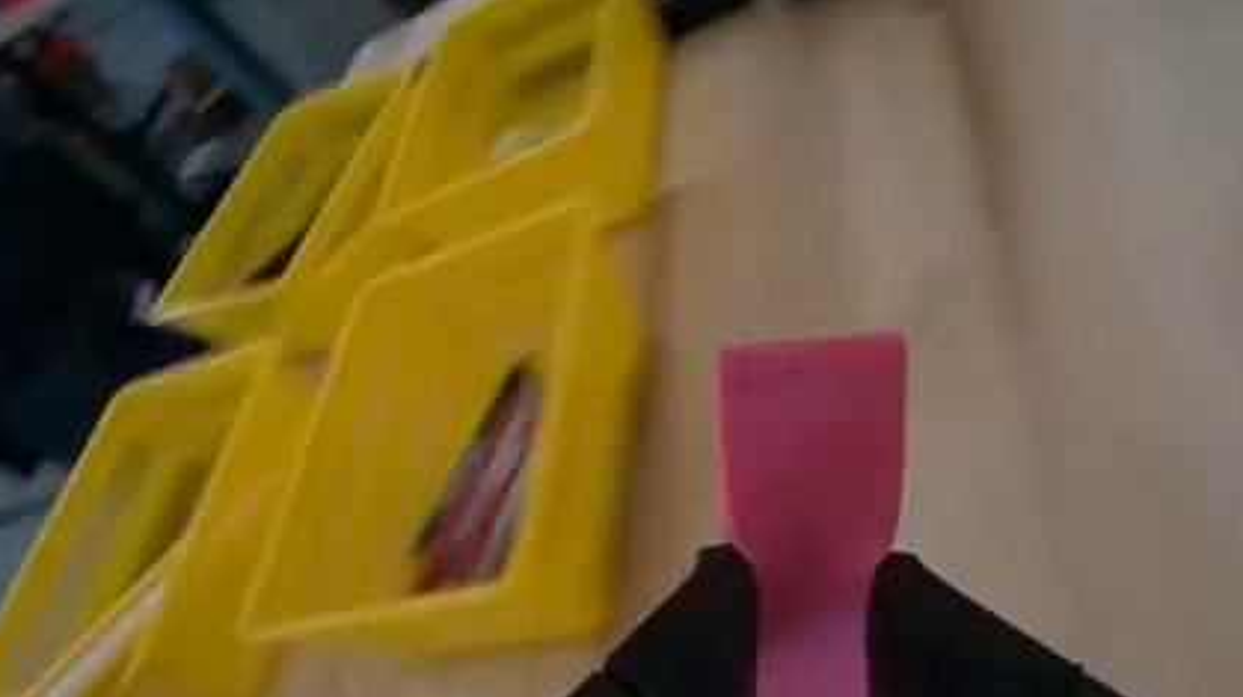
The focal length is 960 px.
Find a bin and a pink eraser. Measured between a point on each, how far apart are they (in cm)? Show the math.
Bin: pixel (511, 301), depth ≈ 37.1 cm
Pink eraser: pixel (814, 390), depth ≈ 10.0 cm
Offset in the image plane ≈ 10.7 cm
Depth offset = 37.1 - 10.0 = 27.1 cm
Straight-line distance = √(offset in the image plane² + depth offset²) = √(10.7² + 27.1²) = 29.1 cm
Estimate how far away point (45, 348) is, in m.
1.796
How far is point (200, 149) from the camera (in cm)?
291.2
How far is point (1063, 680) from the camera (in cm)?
7.4
